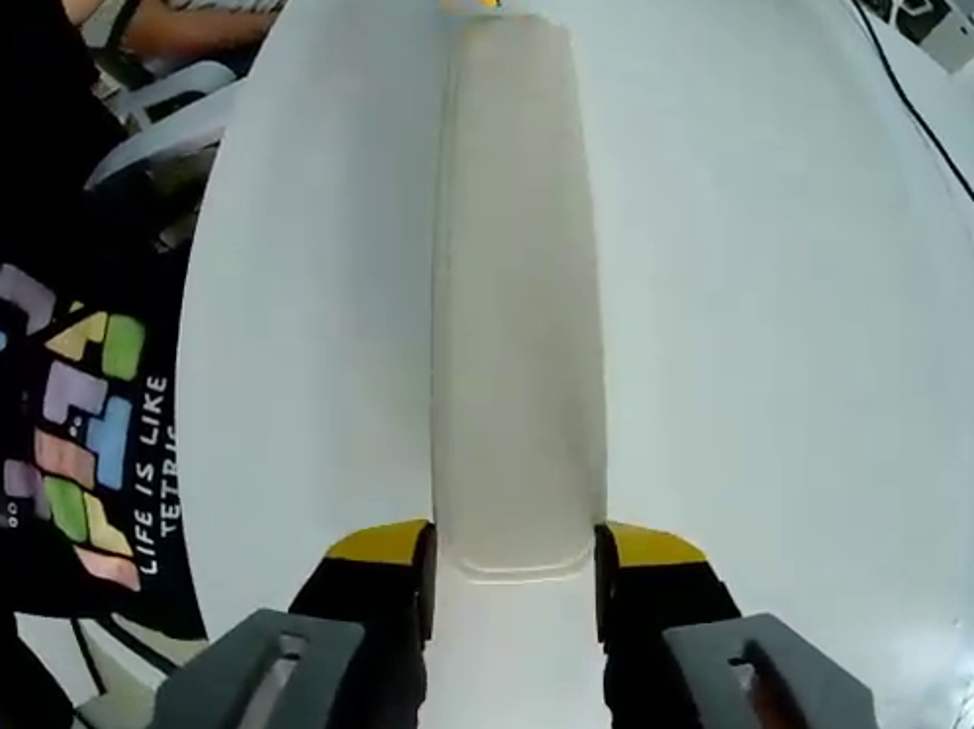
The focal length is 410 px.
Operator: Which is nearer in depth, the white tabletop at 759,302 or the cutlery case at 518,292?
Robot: The cutlery case.
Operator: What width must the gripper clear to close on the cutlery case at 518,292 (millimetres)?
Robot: 54 mm.
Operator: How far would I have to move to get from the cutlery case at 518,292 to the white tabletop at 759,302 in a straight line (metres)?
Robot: 0.119 m.
